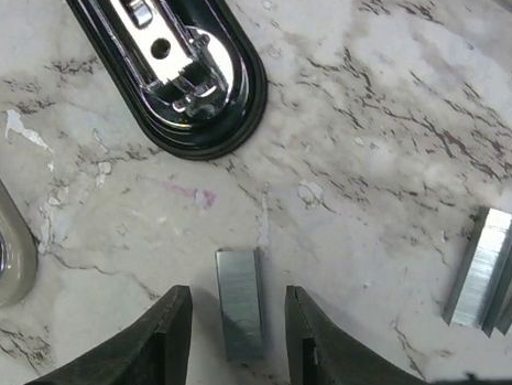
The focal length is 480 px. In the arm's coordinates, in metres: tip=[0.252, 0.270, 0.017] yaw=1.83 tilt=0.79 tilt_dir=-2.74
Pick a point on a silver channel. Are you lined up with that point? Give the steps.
Silver channel: at (502, 228)
Going straight down, the gripper lands at: (241, 295)
Gap right in the image ≈ 0.077 m
Gap up in the image ≈ 0.022 m
Image right, in the arm's axes = (cos(yaw), sin(yaw)) = (cos(1.83), sin(1.83)) = (-0.256, 0.967)
Image up, in the arm's axes = (-sin(yaw), cos(yaw)) = (-0.967, -0.256)
Move = gap right × image right + gap up × image up = 0.077 × (-0.256, 0.967) + 0.022 × (-0.967, -0.256) = (-0.041, 0.069) m
New position = tip + move = (0.252, 0.270) + (-0.041, 0.069) = (0.211, 0.339) m
Length of the move = √((-0.041)² + 0.069²) = 0.080 m
Lined up (within 0.02 m)? 0.080 ≥ 0.02, so no
